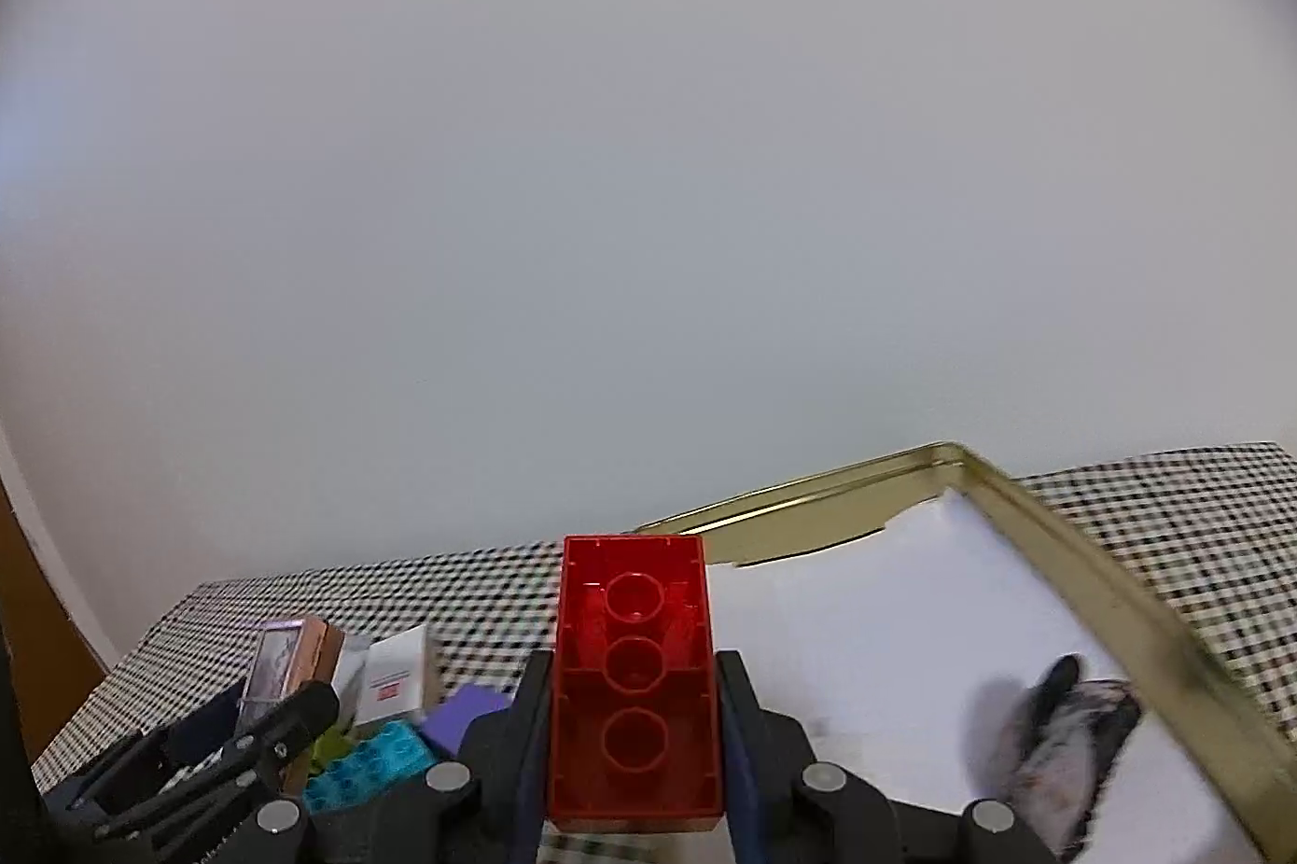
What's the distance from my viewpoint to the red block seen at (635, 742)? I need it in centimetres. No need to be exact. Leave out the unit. 10
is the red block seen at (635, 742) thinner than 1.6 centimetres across no
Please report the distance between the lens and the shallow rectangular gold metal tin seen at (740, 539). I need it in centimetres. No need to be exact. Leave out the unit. 31
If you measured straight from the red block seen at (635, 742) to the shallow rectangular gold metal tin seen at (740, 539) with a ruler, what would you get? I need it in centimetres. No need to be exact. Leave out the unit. 22
